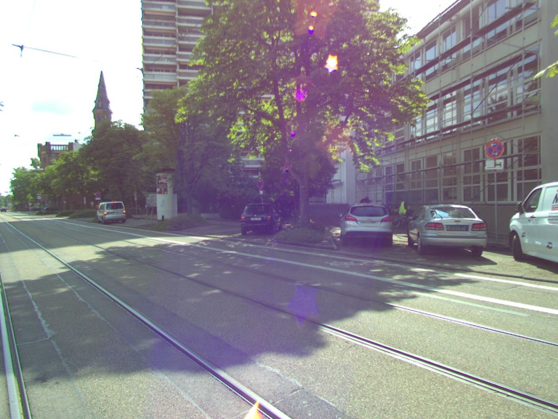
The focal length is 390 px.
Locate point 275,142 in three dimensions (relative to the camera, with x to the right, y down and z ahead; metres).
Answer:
(-0.20, -3.60, 21.35)

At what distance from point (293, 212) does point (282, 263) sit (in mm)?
17567

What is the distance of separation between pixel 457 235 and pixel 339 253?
3320mm

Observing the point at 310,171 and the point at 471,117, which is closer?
the point at 310,171

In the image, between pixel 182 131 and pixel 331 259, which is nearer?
pixel 331 259

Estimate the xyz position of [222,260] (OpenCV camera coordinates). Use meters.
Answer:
(-1.47, 1.29, 10.09)

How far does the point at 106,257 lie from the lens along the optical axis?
1092cm

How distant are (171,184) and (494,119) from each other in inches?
874

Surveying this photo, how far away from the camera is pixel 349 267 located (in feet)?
28.9

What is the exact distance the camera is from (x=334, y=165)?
2361 centimetres

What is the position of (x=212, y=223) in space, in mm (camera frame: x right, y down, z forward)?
(-5232, 1059, 30403)

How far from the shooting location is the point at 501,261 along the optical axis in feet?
32.3

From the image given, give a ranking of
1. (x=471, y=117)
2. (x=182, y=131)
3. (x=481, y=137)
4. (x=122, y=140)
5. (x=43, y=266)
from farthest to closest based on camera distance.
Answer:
(x=122, y=140) > (x=182, y=131) > (x=471, y=117) > (x=481, y=137) > (x=43, y=266)

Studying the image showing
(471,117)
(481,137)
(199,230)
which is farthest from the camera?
(199,230)

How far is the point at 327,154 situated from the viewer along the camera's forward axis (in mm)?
21794

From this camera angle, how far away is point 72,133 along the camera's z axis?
133 ft

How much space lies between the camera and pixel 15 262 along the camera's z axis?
10.2 metres

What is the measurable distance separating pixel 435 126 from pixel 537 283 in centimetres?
1820

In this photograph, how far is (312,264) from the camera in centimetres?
930

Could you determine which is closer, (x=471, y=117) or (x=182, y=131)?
(x=471, y=117)

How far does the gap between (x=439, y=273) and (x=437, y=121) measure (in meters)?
17.4

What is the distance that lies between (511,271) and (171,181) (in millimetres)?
26004

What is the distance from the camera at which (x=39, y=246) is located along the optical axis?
1464 centimetres
